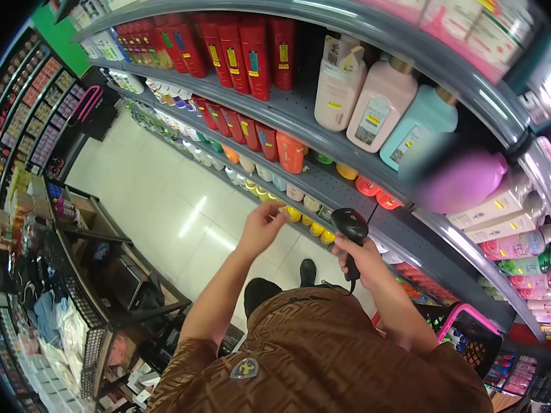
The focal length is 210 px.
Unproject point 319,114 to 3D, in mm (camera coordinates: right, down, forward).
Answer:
(83, -179, 375)

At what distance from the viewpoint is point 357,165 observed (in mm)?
404

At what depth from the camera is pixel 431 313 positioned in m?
0.634

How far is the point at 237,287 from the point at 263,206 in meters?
0.188

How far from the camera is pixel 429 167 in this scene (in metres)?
0.311

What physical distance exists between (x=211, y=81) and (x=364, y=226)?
0.516 metres

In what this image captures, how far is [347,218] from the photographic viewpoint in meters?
0.413

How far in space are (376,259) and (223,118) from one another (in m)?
0.623

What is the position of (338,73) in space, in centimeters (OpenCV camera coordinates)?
(9.0, -19.8, 25.7)

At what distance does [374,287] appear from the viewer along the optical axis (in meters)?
0.361

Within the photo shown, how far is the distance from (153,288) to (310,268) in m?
1.125

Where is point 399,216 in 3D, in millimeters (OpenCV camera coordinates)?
(443, 32, 665)

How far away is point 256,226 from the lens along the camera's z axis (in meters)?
0.439

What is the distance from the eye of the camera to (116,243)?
4.226 ft

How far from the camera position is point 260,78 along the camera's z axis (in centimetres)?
37.8

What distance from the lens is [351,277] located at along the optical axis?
1.386 ft
